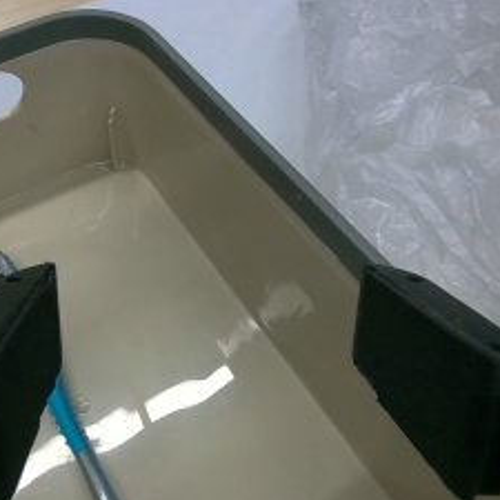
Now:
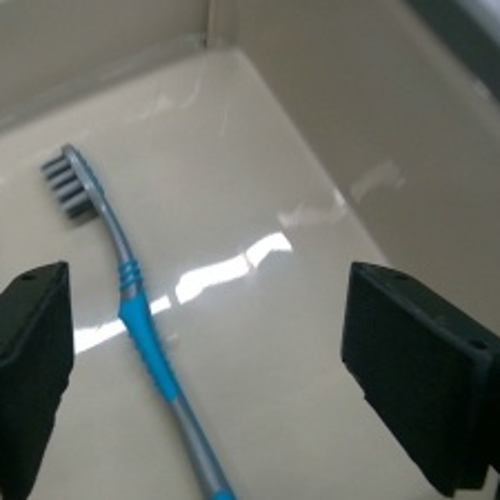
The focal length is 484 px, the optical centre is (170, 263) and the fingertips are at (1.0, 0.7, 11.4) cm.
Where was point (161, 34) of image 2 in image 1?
[74, 161]
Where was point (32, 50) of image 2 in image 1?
out of view
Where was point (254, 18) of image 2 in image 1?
[145, 148]
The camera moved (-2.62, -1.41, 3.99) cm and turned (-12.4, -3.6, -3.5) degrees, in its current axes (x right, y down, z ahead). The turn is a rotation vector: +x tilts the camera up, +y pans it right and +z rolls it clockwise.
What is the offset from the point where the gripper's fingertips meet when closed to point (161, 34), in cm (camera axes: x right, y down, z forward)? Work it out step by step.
Same point in image 1: (74, 161)
Lens distortion: small
With the camera's turn undone = (74, 161) rotated by (12.4, 3.6, 3.5) degrees = (110, 41)
Disparity in x = 110 - 161 = -51 px
Pixels from centre = 110 - 170 = -60 px
Depth = (focal length * move right - pixels from centre * move ahead) / disparity = (484 * (-2.62) - (-60) * 3.99) / (-51) = (-1268.08 - (-239.4)) / (-51) = -1028.68 / (-51) = 20.2 cm
Right of the camera = (x - centre x) * depth / focal length = (161 - 170) * 20.2 / 484 = -0.4 cm
Down from the camera = (y - centre y) * depth / focal length = (34 - 263) * 20.2 / 484 = -9.6 cm
From the fingertips = (right, down, depth) - fingertips = (-0.4, -9.6, 20.2) - (1.0, 0.7, 11.4) = (-1.4, -10.3, 8.8) cm
Between the fingers? no
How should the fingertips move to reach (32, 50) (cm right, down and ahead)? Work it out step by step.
Same point in image 1: out of view, so can't triangulate
Estimated depth: about 19.1 cm
Right of the camera = (x - centre x) * depth / focal length = (32 - 170) * 19.1 / 484 = -5.4 cm
Down from the camera = (y - centre y) * depth / focal length = (50 - 263) * 19.1 / 484 = -8.4 cm
From the fingertips = (right, down, depth) - fingertips = (-5.4, -8.4, 19.1) - (1.0, 0.7, 11.4) = (-6.4, -9.1, 7.7) cm
Between the fingers? no
